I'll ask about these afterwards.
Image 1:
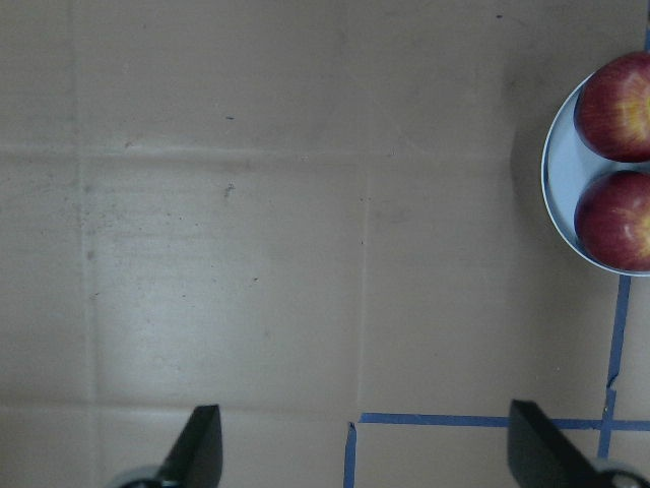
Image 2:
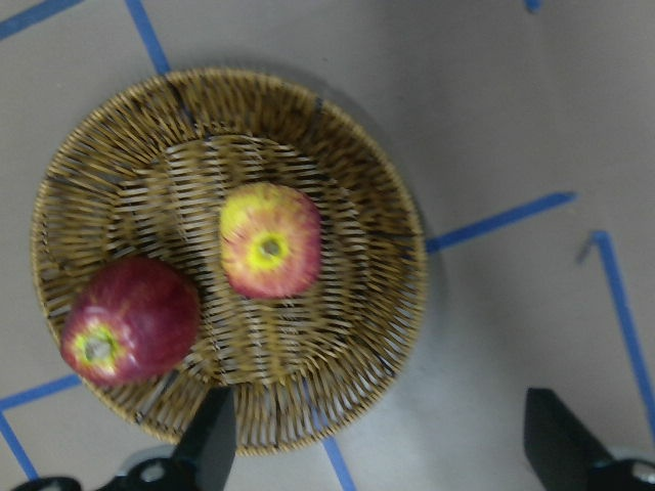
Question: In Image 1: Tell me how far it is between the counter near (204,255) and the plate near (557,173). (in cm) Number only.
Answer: 31.0

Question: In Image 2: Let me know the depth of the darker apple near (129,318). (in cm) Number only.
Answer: 26.2

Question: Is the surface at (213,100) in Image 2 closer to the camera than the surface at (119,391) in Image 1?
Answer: yes

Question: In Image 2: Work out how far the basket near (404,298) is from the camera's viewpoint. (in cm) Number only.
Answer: 30.6

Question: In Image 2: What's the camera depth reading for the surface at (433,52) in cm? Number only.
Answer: 30.2

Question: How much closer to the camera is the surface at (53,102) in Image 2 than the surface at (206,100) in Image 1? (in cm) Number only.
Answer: 8.6

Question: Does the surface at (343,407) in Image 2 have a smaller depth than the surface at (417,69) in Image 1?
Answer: yes

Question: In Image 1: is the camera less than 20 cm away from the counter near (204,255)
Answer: no

